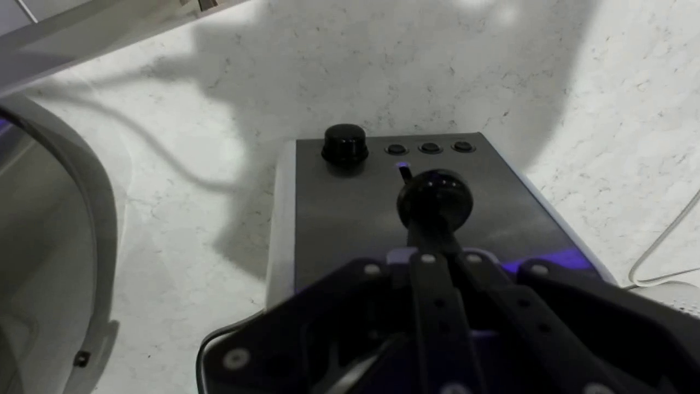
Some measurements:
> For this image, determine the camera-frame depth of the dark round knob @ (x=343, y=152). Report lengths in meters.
0.237
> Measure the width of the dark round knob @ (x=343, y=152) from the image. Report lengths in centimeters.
2.5
